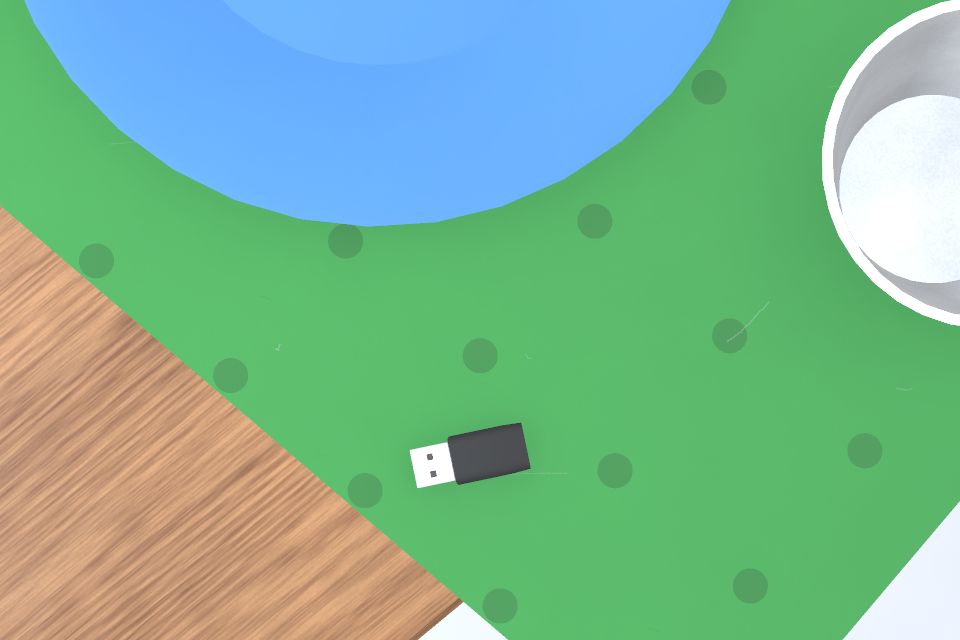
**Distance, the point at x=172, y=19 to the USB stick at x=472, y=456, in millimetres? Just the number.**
162

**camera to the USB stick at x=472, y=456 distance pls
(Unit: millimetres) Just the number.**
828

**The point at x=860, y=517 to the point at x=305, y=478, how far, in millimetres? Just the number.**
171

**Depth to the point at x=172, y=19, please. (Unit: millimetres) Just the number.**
830

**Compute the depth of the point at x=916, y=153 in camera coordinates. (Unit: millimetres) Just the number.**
834

